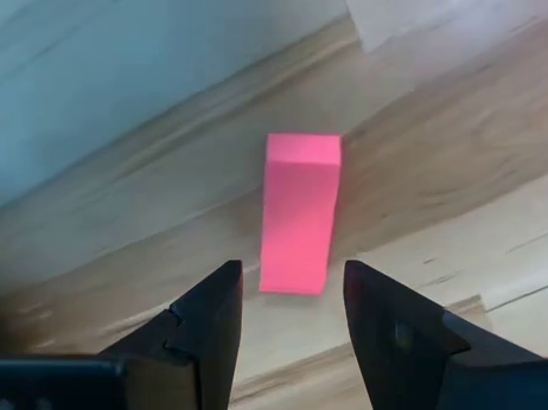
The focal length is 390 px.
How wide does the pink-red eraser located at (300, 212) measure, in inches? 0.8
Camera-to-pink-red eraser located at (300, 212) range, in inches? 4.5
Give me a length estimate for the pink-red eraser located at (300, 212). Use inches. 2.0
